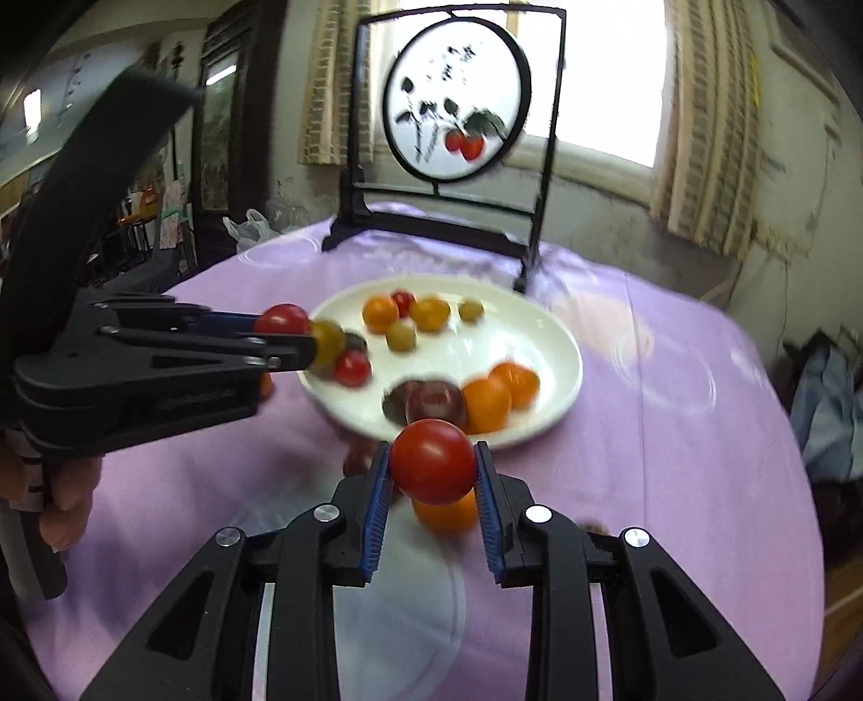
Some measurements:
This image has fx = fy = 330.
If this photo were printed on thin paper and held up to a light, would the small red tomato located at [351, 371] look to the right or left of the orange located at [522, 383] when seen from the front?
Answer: left
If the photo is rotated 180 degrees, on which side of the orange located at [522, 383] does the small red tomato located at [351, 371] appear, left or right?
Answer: right
